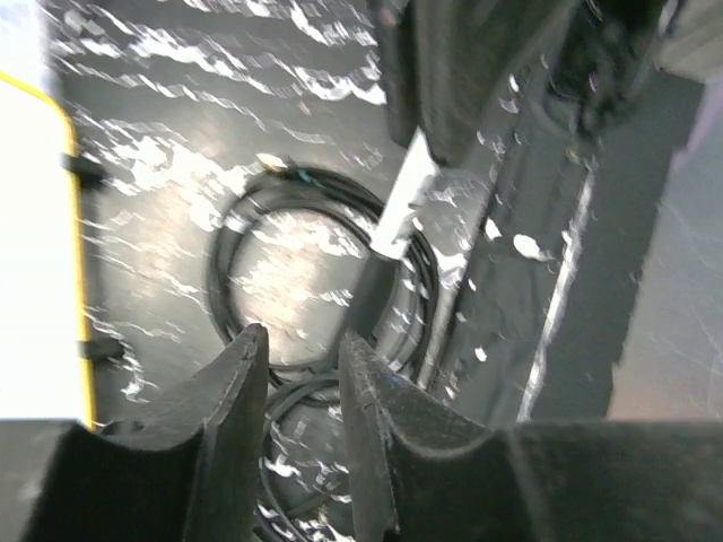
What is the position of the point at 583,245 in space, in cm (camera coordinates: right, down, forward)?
(16.6, -1.9, 38.7)

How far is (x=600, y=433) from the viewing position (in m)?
0.035

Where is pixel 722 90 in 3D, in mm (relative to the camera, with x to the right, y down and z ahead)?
(284, -143, 418)

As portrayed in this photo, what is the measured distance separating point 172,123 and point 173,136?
0.039ft

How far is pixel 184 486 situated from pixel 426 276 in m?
0.329

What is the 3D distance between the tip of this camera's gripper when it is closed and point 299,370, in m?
0.219

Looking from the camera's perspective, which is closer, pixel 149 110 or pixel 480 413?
pixel 480 413

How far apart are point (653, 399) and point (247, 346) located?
346 mm

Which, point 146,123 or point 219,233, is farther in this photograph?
point 146,123

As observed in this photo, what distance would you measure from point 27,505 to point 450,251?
0.368 metres

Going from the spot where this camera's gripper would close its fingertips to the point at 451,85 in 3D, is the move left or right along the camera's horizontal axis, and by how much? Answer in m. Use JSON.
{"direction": "right", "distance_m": 0.042}

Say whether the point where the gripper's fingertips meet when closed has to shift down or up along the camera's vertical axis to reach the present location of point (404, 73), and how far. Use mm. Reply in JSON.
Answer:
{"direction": "up", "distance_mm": 75}

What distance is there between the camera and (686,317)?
0.378 metres

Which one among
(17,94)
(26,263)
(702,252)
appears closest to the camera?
(26,263)

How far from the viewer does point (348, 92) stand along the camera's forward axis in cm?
41.1

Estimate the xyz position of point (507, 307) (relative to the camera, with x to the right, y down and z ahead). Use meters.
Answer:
(0.108, 0.028, 0.378)

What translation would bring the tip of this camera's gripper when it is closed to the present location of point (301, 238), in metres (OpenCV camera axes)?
(-0.029, -0.044, 0.234)

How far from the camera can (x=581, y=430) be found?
3.5cm

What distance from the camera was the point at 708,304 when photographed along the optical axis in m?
0.381

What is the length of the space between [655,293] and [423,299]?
170 mm

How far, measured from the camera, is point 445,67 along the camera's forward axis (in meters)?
0.128

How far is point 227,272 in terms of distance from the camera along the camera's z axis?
371 millimetres

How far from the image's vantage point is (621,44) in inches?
16.32

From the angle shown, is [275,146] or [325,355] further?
[275,146]

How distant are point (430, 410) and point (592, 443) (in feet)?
0.170

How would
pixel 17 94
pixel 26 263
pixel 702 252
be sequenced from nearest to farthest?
pixel 26 263
pixel 17 94
pixel 702 252

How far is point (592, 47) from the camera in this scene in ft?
1.360
